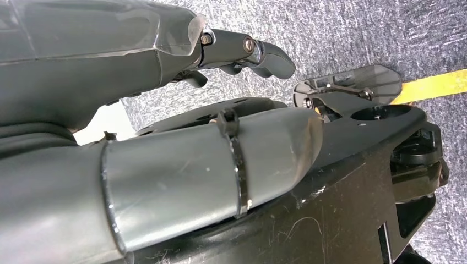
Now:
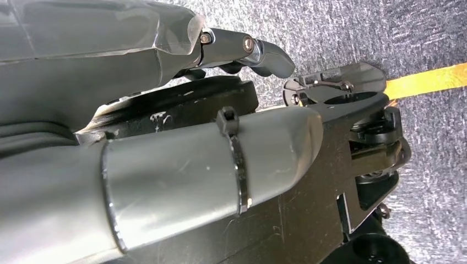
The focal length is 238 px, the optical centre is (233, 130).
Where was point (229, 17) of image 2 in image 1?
[236, 19]
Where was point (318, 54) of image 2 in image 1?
[330, 56]
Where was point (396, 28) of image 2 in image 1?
[413, 29]
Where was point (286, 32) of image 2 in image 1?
[296, 33]
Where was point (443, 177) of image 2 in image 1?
[462, 182]
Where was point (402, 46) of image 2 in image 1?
[419, 47]
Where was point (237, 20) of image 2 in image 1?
[244, 22]
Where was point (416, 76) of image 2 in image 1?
[434, 78]
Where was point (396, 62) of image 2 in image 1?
[412, 64]
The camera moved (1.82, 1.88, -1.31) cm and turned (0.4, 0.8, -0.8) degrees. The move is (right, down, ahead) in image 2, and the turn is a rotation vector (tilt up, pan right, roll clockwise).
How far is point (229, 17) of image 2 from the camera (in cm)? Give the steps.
Match in image 1: (236, 19)
Lens distortion: small
With the camera's turn undone = (236, 19) rotated by (-0.4, -0.8, 0.8) degrees = (234, 21)
Shift in x = 234 - 229 = 5 px, too small to triangulate
Depth by eye ~ 74.8 cm
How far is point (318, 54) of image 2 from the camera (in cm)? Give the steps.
Match in image 1: (330, 56)
Lens distortion: small
With the camera's turn undone = (330, 56) rotated by (-0.4, -0.8, 0.8) degrees = (327, 60)
Shift in x = 327 - 318 = 9 px, too small to triangulate
Depth by eye ~ 63.8 cm
